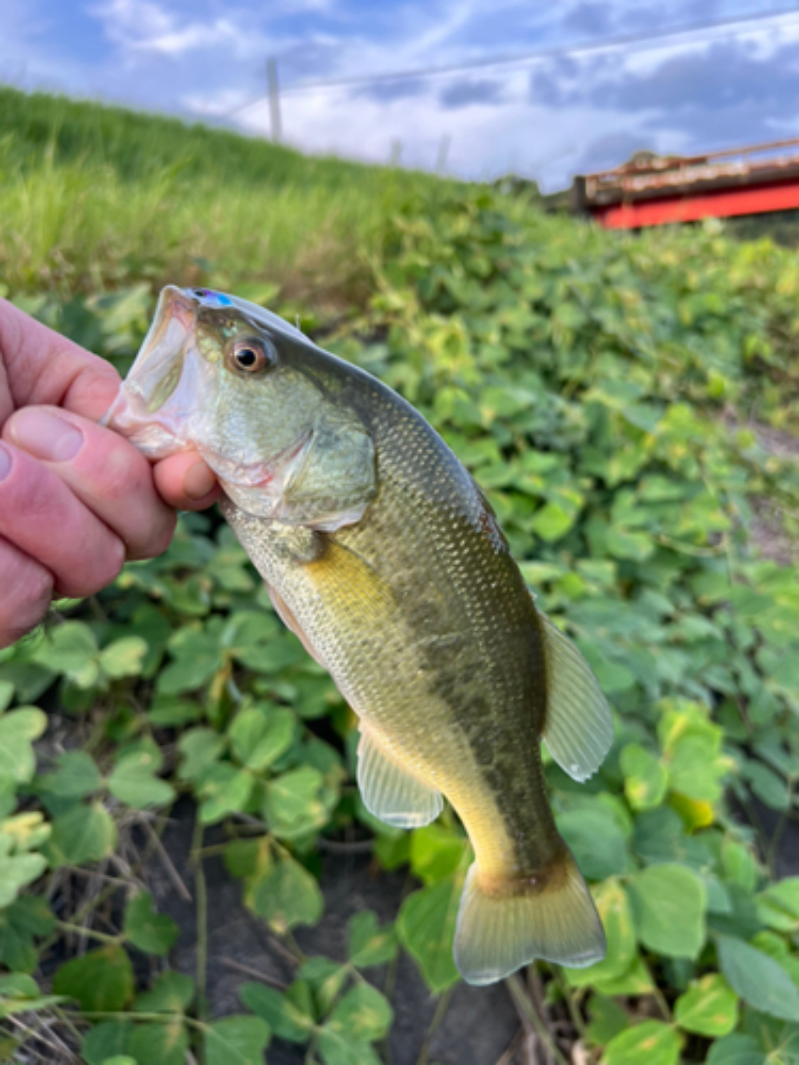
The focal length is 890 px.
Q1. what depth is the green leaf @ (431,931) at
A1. About 0.542 metres

